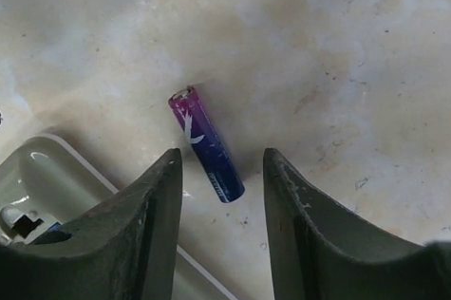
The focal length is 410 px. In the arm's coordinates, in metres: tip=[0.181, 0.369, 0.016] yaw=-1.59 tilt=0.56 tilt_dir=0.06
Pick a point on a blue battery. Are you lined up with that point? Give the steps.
Blue battery: pixel (186, 105)
Where the gripper would land: (221, 155)
Gap right in the picture ≈ -0.011 m
Gap up in the picture ≈ 0.021 m
Picture right, in the arm's axes = (cos(yaw), sin(yaw)) = (cos(-1.59), sin(-1.59)) = (-0.019, -1.000)
Picture up, in the arm's axes = (-sin(yaw), cos(yaw)) = (1.000, -0.019)
Move = gap right × picture right + gap up × picture up = -0.011 × (-0.019, -1.000) + 0.021 × (1.000, -0.019) = (0.021, 0.011) m
Goal = tip + move = (0.181, 0.369) + (0.021, 0.011) = (0.202, 0.380) m
Length of the move = √(0.021² + 0.011²) = 0.024 m
Lined up (within 0.02 m)? 0.024 ≥ 0.02, so no
